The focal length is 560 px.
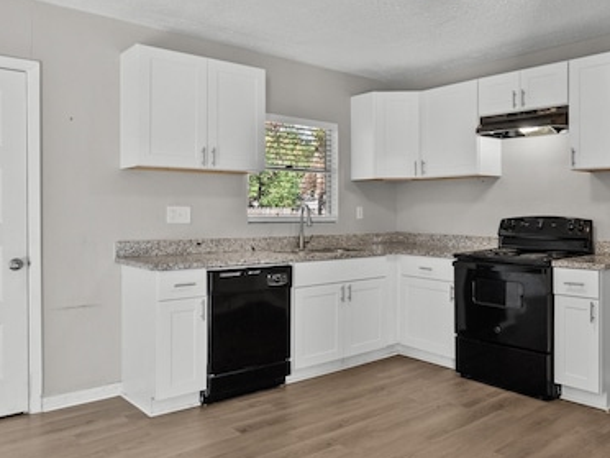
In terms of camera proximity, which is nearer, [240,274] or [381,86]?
[240,274]

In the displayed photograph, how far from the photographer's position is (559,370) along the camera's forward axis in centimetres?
348

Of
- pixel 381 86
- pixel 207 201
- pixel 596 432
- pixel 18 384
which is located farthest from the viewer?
pixel 381 86

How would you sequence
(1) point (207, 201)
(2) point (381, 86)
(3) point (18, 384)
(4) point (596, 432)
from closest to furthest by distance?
(4) point (596, 432) → (3) point (18, 384) → (1) point (207, 201) → (2) point (381, 86)

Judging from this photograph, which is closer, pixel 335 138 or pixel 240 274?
pixel 240 274

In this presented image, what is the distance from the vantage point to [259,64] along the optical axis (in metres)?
4.65

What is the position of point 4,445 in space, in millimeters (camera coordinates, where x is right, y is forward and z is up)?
(-1576, 3240, -1147)

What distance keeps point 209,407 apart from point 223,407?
93 mm

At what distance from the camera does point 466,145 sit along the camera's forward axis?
449 cm

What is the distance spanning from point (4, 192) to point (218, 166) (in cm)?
130

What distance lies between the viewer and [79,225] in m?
3.87

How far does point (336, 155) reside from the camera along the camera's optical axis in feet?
16.9

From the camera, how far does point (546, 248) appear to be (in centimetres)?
418

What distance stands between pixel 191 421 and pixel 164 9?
258 cm

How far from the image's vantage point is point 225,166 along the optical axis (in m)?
4.13

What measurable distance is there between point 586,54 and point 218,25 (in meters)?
2.71

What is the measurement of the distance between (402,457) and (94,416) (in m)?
1.94

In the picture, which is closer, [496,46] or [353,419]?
[353,419]

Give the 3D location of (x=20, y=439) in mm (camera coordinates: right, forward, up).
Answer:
(-1533, 3323, -1145)

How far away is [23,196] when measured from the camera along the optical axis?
367 centimetres

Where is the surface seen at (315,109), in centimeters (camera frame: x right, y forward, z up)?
(11, 501, 107)

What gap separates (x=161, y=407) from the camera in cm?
360

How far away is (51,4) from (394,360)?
3.55 m
